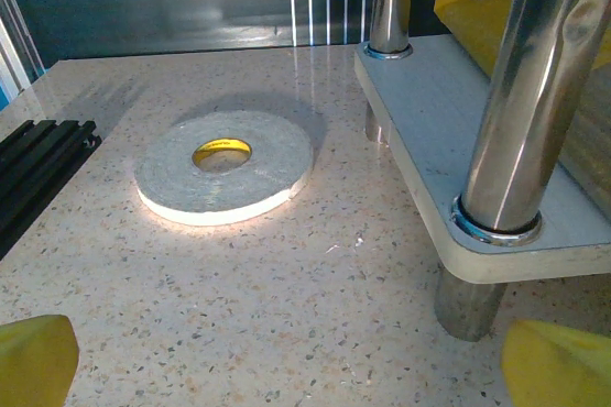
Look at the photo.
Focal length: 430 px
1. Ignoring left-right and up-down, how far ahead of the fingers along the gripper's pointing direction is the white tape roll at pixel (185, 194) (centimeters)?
16.5 centimeters
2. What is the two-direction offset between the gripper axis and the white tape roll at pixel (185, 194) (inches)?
2.5 inches left; 2.1 inches down
